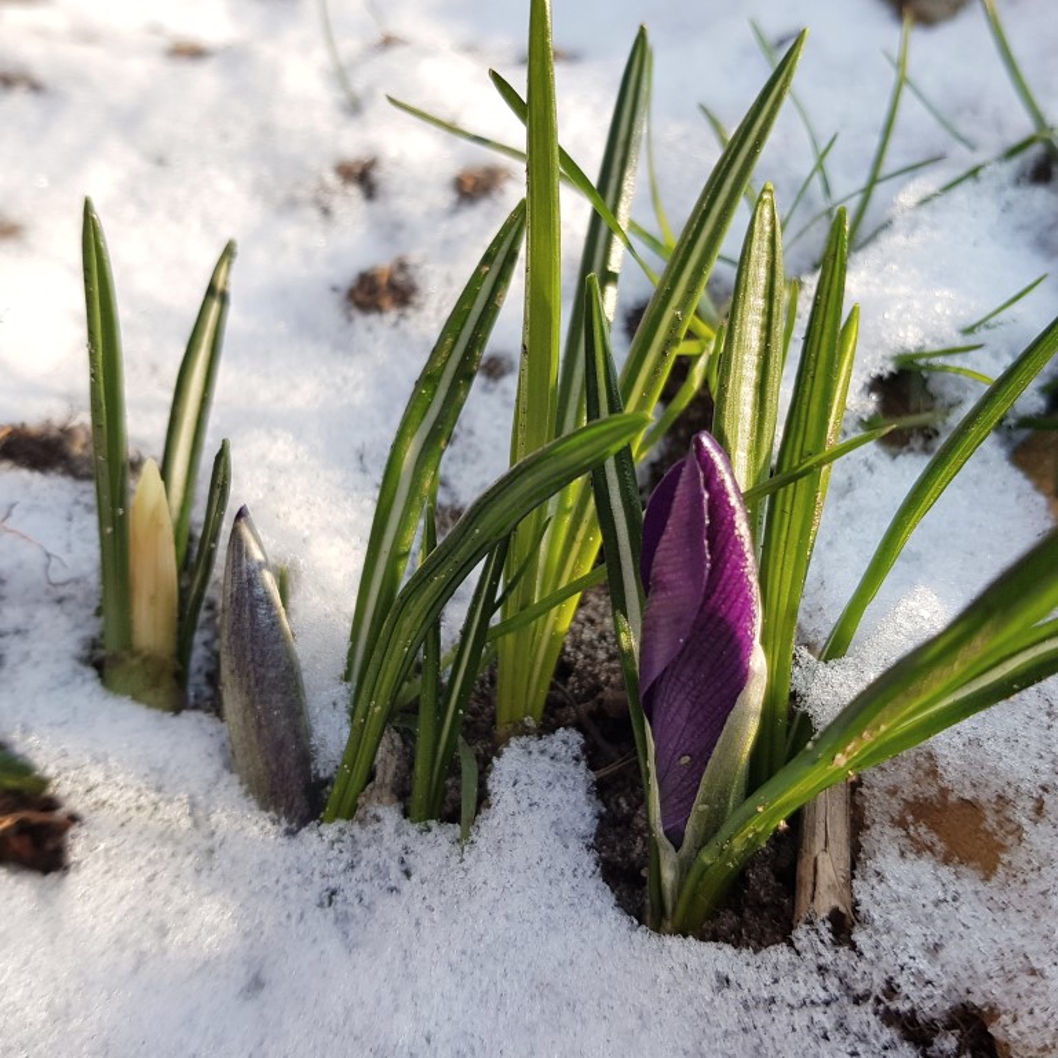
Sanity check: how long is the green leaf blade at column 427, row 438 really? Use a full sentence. At its longest, the green leaf blade at column 427, row 438 measures roughly 6.0 cm.
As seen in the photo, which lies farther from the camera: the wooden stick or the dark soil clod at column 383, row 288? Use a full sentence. For the wooden stick versus the dark soil clod at column 383, row 288, the deeper object is the dark soil clod.
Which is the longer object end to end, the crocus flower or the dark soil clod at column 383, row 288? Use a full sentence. When the crocus flower is compared to the dark soil clod at column 383, row 288, the one with the greater longest dimension is the crocus flower.
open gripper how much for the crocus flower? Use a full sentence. The width across the crocus flower works out to 1.2 cm.
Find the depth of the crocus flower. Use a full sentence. The crocus flower lies at roughly 14.5 cm from the camera.
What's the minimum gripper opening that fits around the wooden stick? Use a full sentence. A gripper closing on the wooden stick needs an opening of about 0.6 cm.
